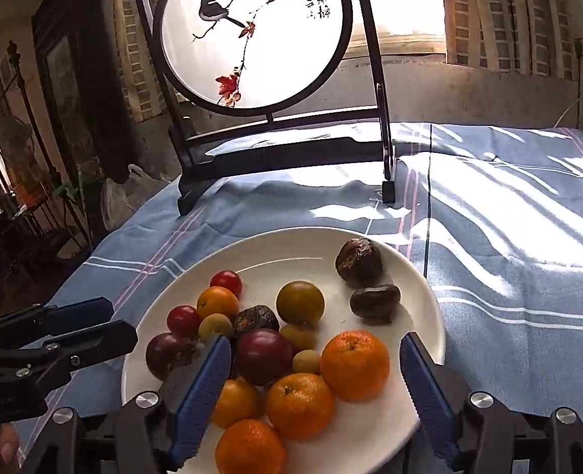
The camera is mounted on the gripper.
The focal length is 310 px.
distance point (365,400) and point (492,52)
(A) 0.50 m
(B) 0.92 m
B
distance point (472,442) and point (176,264)
(A) 0.93 m
(B) 0.58 m
(C) 0.23 m
(D) 0.37 m
D
distance point (141,378) and point (423,83)
(A) 1.12 m
(B) 1.88 m
(C) 3.15 m
(D) 5.29 m
A
Point (365,400) or point (176,264), farther from camera?
(A) point (365,400)
(B) point (176,264)
B
